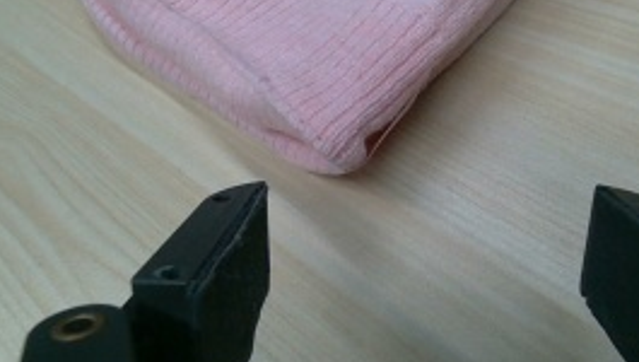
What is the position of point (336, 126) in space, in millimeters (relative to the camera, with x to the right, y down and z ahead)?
(5, -14, 134)

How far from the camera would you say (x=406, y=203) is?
0.460ft

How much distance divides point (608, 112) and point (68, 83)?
0.18m

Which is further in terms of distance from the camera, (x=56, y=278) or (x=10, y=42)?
(x=10, y=42)

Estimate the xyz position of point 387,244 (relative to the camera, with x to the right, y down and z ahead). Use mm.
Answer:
(18, 17, 137)

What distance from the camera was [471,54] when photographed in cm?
15.8

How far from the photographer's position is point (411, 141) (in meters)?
0.15

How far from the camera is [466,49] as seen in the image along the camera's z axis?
0.519ft

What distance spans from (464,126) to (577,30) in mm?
47

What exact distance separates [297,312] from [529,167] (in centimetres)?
7.1

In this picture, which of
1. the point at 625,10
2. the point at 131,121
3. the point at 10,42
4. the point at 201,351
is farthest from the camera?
the point at 10,42

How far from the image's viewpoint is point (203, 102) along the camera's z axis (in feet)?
0.59

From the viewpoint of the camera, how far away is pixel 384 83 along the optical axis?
0.14 m

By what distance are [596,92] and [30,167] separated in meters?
0.18

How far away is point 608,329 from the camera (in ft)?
0.28

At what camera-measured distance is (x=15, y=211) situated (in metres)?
0.18

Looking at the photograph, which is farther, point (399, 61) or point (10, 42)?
point (10, 42)

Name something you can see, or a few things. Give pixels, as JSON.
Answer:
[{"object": "beanie", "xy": [312, 22]}]
